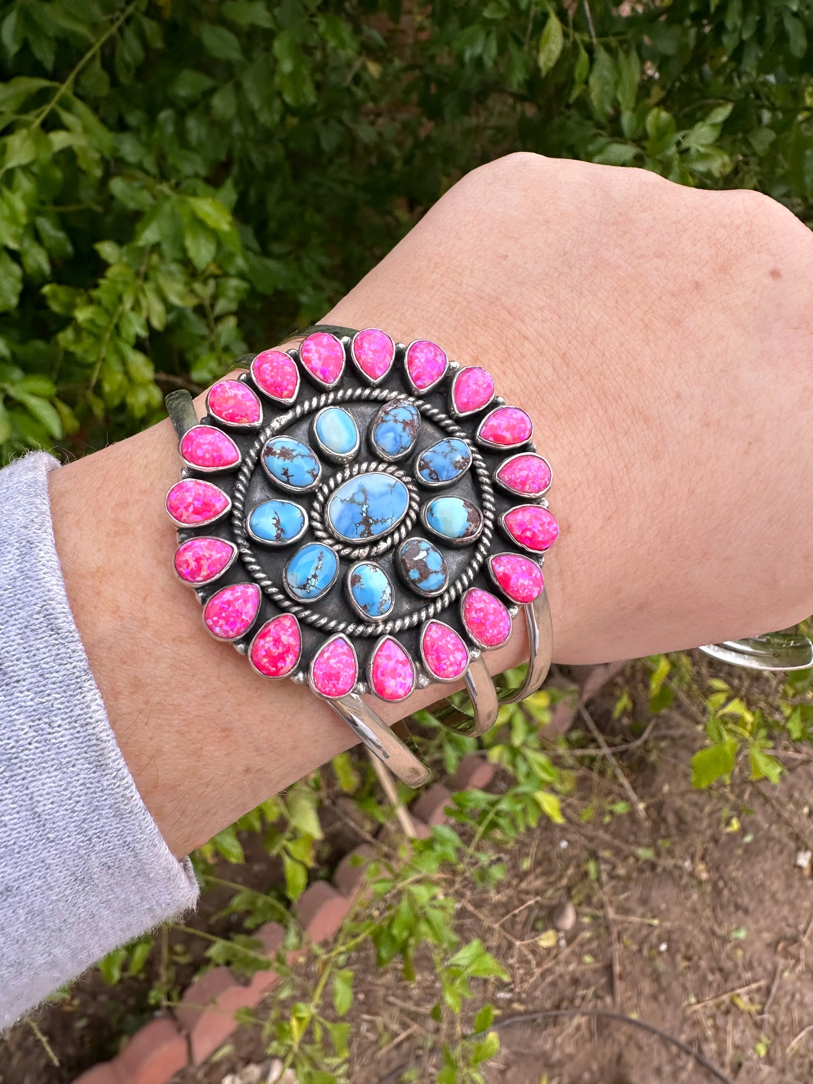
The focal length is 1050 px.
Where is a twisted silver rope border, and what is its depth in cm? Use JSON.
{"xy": [367, 624], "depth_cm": 16.8}
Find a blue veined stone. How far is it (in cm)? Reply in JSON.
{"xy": [366, 506], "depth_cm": 16.8}
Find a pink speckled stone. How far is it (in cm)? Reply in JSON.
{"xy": [391, 671], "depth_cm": 16.7}
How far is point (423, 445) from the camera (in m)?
0.177
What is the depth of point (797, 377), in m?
0.192
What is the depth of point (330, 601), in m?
0.169
